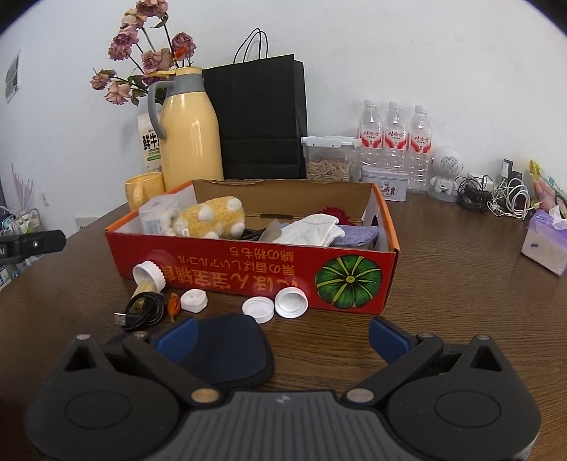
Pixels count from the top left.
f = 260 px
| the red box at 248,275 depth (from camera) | 0.249 m. |
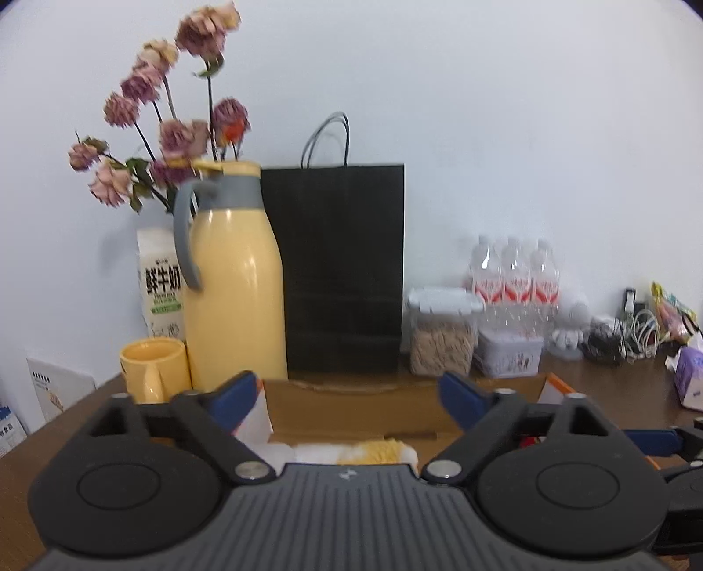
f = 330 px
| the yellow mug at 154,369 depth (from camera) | 0.328 m. |
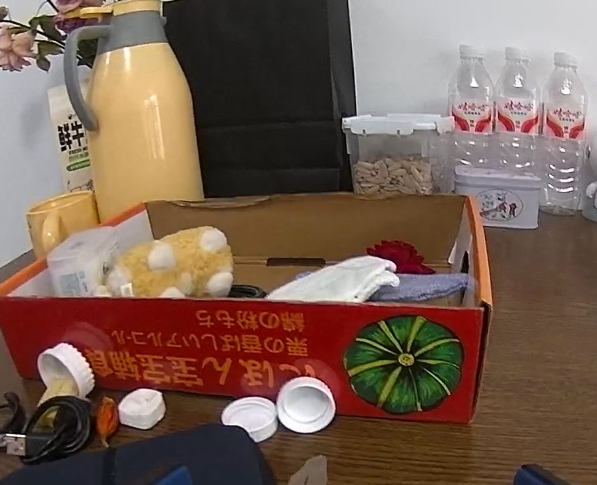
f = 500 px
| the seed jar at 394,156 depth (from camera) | 0.585 m. |
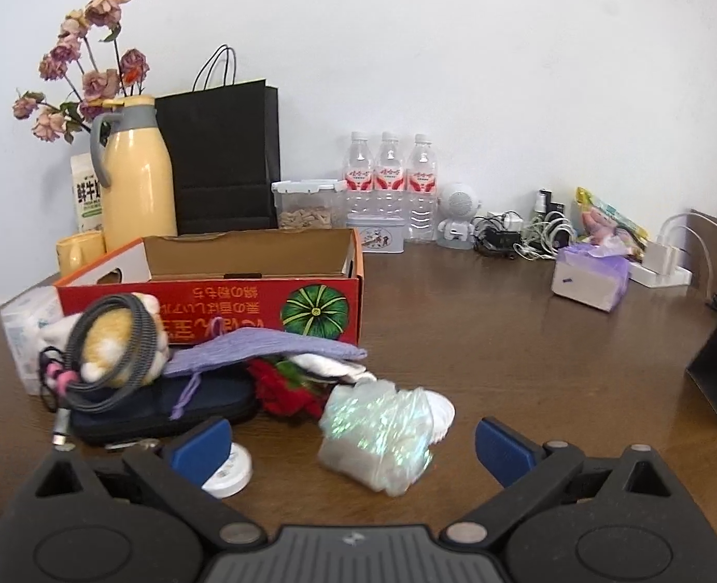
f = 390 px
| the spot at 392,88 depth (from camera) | 0.726 m. |
